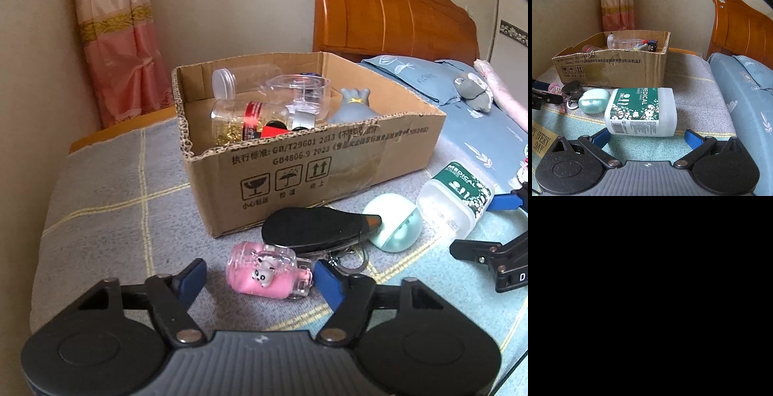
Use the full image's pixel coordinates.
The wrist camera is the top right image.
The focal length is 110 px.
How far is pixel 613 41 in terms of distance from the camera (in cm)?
31.9

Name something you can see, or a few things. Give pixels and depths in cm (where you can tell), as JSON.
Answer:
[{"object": "wooden headboard", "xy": [744, 28]}, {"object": "mint case", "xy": [594, 101], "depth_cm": 16.1}, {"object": "cotton swab box", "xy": [641, 111], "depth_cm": 12.3}, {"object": "cardboard box", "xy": [614, 67], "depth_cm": 17.8}, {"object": "blue pillow", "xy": [760, 72]}]

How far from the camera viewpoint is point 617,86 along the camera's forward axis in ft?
0.68

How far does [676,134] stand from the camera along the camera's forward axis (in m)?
0.15

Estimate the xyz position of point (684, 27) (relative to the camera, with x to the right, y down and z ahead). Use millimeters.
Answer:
(307, -660, 888)

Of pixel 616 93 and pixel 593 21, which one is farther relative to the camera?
pixel 593 21

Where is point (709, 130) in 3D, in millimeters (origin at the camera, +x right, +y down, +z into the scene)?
(88, 49, 155)

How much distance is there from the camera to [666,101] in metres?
0.14

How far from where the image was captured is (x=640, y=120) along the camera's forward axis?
0.12m

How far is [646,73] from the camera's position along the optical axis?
0.18 metres

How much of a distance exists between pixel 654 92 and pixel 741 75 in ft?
2.37

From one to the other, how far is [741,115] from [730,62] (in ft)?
1.56

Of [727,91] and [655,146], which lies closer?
[655,146]

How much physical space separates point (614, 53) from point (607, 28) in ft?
2.43

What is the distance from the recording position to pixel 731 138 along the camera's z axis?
0.08m

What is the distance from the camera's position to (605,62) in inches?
6.82

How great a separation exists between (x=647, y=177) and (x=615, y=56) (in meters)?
0.17

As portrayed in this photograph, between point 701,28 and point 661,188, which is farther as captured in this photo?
point 701,28
